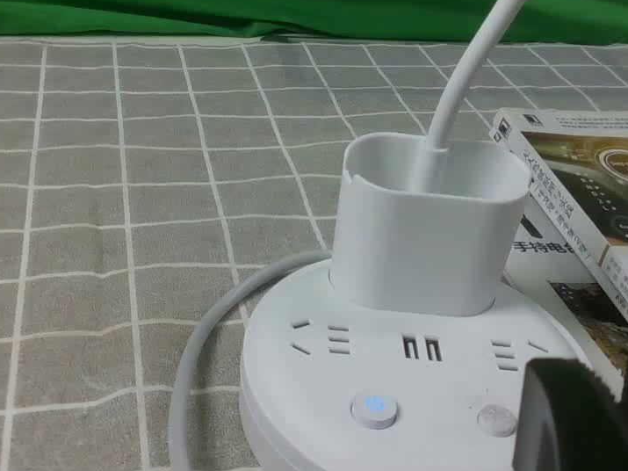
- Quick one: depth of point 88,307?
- 34.3 centimetres
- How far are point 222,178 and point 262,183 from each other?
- 2.2 centimetres
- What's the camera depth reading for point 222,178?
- 44.3 centimetres
